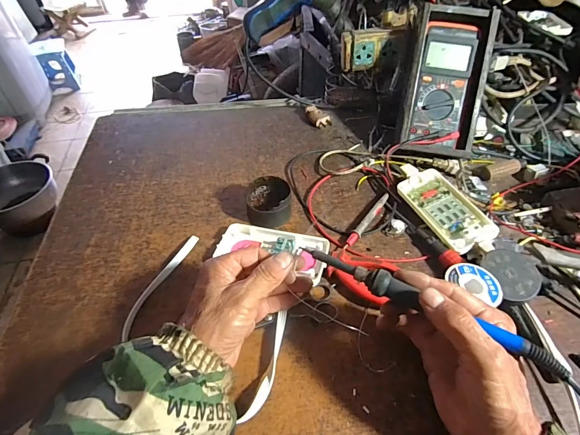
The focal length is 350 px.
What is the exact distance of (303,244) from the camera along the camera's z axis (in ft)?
1.35

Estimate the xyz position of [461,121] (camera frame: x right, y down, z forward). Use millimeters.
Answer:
(260, -146, 539)

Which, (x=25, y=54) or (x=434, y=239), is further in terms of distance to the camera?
(x=25, y=54)

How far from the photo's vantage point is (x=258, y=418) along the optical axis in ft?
1.00

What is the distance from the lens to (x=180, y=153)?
559mm

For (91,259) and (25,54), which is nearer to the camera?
(91,259)

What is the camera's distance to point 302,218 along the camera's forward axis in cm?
46.6

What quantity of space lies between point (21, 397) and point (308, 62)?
108.2 centimetres

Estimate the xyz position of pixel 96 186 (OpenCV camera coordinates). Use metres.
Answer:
(-0.274, -0.044, 0.501)

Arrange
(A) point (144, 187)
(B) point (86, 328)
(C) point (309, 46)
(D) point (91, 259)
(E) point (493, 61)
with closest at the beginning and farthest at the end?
1. (B) point (86, 328)
2. (D) point (91, 259)
3. (A) point (144, 187)
4. (E) point (493, 61)
5. (C) point (309, 46)

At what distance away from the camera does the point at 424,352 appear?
335 mm

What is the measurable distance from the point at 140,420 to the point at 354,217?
0.33 m

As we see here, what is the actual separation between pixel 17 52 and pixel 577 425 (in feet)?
8.46

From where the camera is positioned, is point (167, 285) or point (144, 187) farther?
point (144, 187)

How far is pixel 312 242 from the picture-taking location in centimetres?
40.9

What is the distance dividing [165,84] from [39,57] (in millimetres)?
841

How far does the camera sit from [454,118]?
53.2 cm

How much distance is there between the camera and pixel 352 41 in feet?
1.80

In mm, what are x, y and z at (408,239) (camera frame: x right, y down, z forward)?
(149, 28, 445)

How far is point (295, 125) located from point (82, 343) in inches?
17.68

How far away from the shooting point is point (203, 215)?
1.534 feet

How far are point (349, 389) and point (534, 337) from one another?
7.52 inches

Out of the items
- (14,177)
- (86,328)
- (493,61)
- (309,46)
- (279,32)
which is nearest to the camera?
(86,328)
